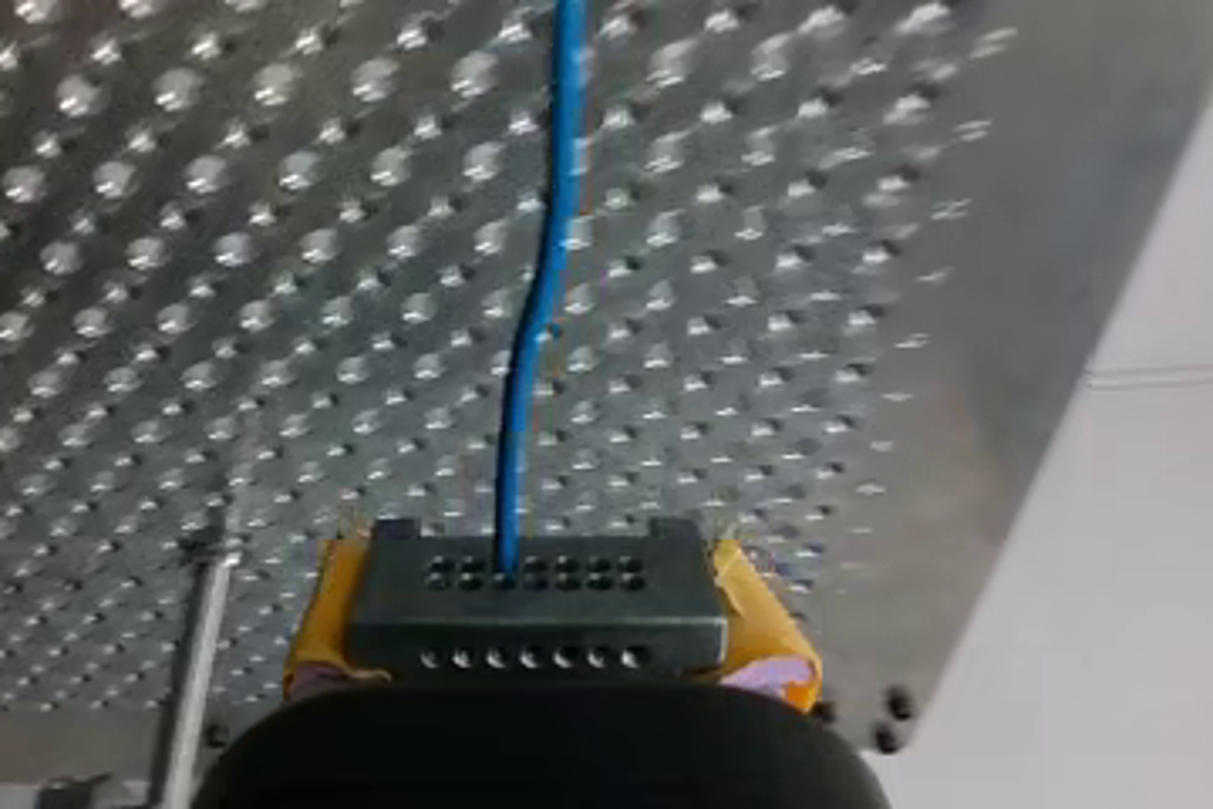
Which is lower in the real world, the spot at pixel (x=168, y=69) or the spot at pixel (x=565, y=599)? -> It's the spot at pixel (x=168, y=69).
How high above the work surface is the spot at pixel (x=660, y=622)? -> Its height is 13.2 centimetres.
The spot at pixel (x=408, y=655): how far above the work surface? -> Its height is 13.4 centimetres.
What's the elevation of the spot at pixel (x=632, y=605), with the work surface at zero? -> Its height is 13.0 centimetres.
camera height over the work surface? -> It's 19.1 centimetres up.
